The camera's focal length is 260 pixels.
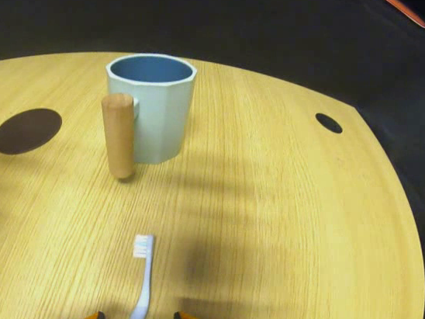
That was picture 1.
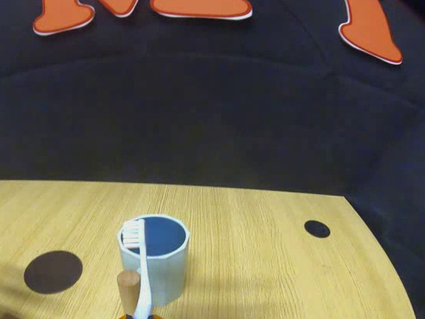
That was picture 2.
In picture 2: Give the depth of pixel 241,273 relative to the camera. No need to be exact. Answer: 0.30 m
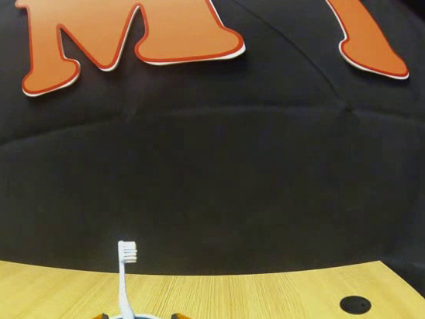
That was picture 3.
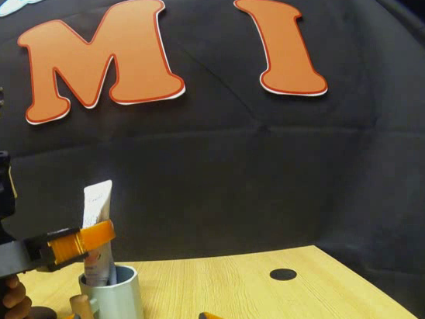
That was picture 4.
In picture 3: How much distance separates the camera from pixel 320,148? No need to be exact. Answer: 0.34 m
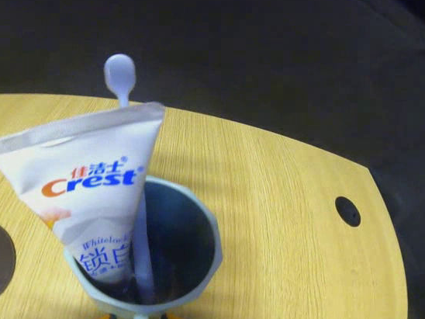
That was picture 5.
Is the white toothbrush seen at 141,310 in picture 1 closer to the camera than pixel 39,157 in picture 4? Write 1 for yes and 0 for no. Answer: 1
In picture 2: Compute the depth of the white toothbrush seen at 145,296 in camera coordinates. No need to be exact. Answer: 0.13 m
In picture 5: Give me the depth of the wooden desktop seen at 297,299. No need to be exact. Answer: 0.20 m
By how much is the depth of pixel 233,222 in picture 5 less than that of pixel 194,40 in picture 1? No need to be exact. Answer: 0.17 m
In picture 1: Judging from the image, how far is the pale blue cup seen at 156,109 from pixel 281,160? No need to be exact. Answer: 0.16 m
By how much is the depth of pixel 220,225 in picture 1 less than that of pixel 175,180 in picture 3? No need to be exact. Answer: 0.16 m
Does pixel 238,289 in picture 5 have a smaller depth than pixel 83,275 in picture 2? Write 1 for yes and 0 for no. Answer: 1
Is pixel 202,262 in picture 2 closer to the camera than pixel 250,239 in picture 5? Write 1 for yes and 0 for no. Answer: 0
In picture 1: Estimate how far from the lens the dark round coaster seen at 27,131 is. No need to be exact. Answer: 0.23 m
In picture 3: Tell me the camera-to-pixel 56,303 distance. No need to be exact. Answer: 0.27 m
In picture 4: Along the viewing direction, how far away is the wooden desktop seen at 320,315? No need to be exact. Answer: 0.25 m
